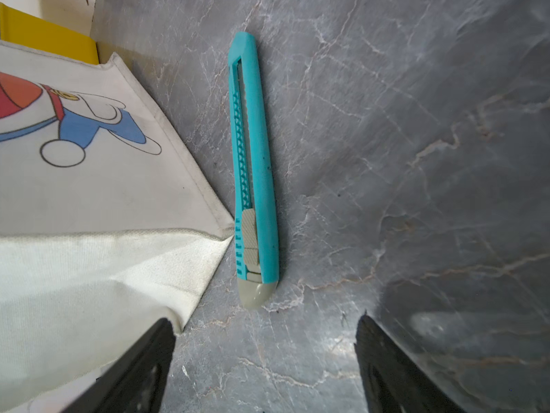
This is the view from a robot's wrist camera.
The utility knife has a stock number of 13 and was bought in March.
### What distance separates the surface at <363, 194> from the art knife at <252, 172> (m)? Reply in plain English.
0.061 m

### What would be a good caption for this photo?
A cutter lies on a veined stone-look surface beside a printed cloth item, seen from above a gripper.

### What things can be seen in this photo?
There is a utility knife, a white fabric item with a printed picture, part of a yellow object, a marbled surface and two dark gripper fingers.

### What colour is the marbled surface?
It is grey with paler veins.

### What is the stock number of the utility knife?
The utility knife's stock number is 13.

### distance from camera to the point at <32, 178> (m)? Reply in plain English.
That's 0.115 m.

